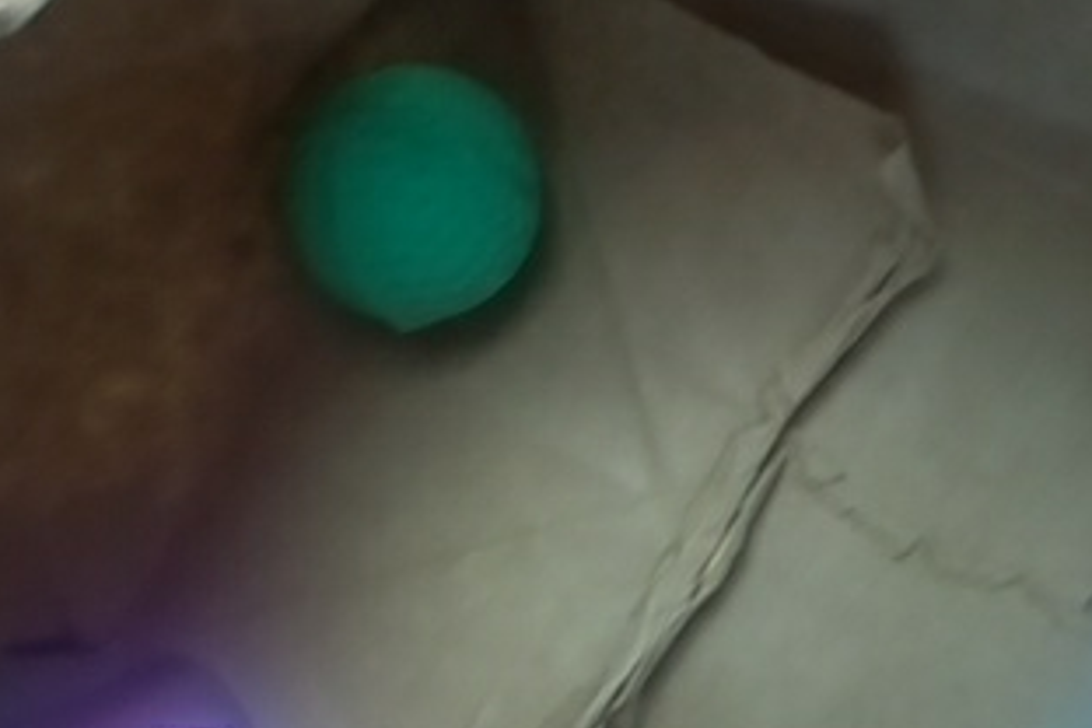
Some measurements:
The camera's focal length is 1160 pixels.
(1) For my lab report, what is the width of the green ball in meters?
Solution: My estimate is 0.043 m.
